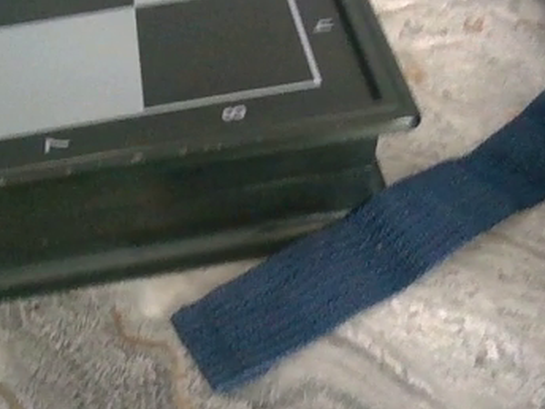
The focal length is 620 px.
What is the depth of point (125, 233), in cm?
15.2
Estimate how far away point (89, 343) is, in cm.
15.5
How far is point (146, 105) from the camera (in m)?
0.14
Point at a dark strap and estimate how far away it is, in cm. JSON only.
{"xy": [354, 263], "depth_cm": 15.5}
